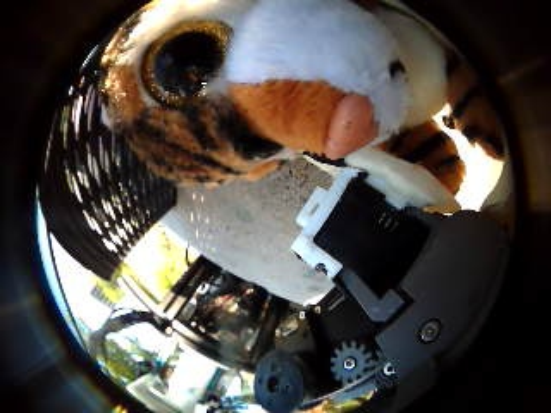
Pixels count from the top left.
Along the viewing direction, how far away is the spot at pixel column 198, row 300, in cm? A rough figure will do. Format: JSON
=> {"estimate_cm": 37}
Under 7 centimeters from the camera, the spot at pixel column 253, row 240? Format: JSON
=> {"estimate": false}
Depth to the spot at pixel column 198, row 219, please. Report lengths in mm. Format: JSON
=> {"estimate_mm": 164}
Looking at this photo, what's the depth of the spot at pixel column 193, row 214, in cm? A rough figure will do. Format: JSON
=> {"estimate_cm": 16}
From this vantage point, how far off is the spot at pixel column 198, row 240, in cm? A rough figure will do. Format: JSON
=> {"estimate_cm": 20}
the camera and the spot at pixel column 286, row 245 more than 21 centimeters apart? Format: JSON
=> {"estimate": false}
